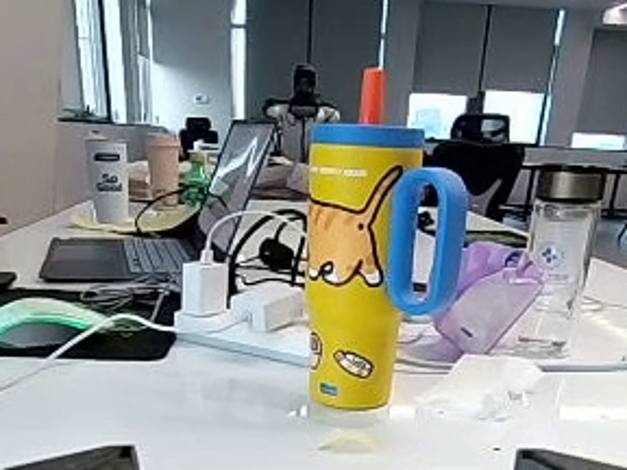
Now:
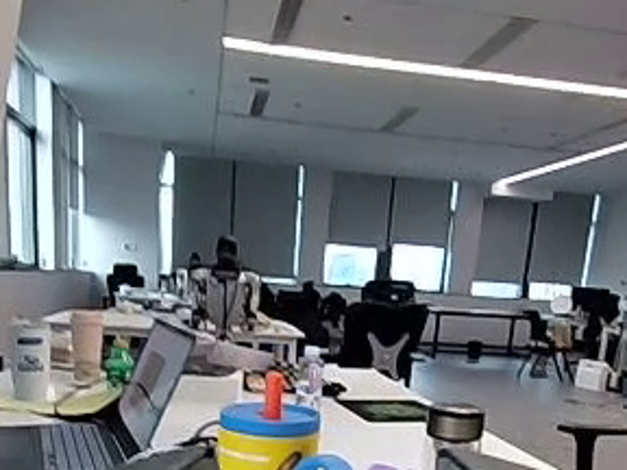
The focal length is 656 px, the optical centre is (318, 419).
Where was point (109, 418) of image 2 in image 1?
[190, 234]
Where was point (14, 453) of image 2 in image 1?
[99, 257]
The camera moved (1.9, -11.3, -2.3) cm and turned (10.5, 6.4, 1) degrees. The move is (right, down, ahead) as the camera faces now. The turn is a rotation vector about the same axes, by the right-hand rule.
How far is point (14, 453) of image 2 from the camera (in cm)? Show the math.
Same point in image 1: (99, 257)
Lens distortion: small
Without the rotation = (99, 257) rotated by (-10.5, -6.4, -1) degrees = (20, 381)
Parallax in y = 381 - 453 = -72 px
Pixels from centre = 381 - 419 = -38 px
Depth = (focal length * move down - pixels from centre * move ahead) / parallax = (656 * (-11.3) - (-38) * (-2.3)) / (-72) = (-7412.8 - 87.4) / (-72) = -7500.2 / (-72) = 104.2 cm
